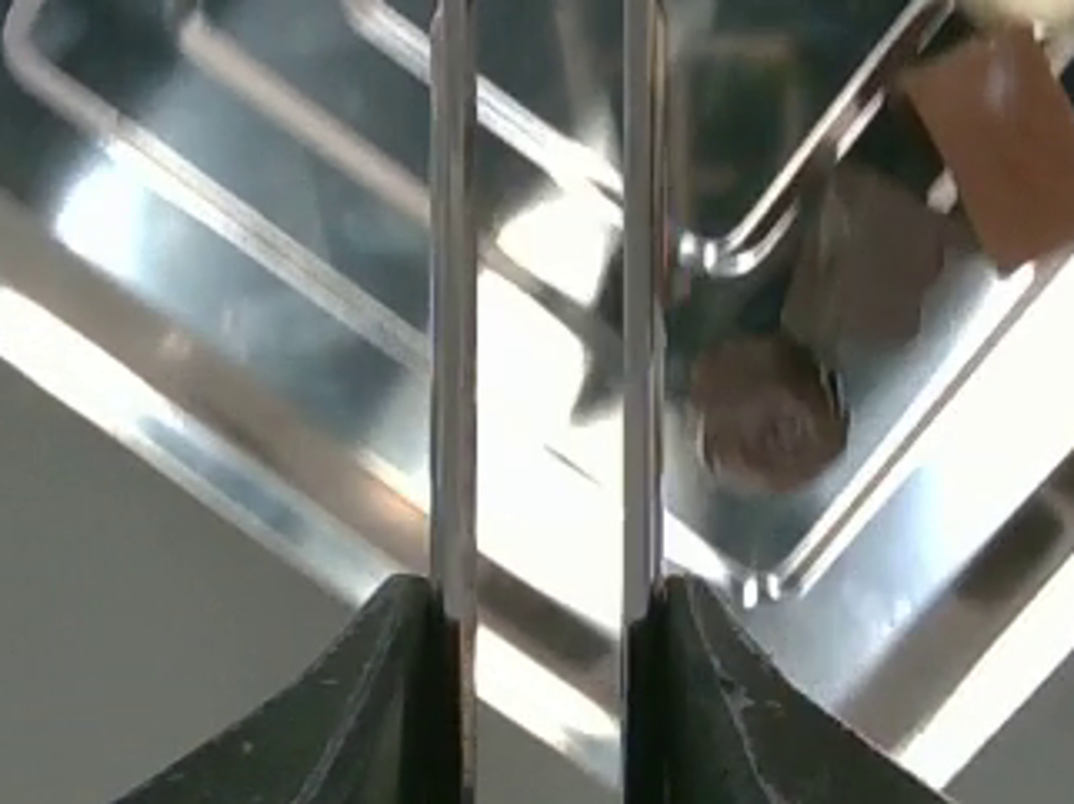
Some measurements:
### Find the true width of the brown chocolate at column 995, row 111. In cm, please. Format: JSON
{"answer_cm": 2.0}

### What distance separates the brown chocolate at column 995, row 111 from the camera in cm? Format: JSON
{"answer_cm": 20.5}

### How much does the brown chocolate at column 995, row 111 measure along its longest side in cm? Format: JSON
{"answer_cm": 3.5}

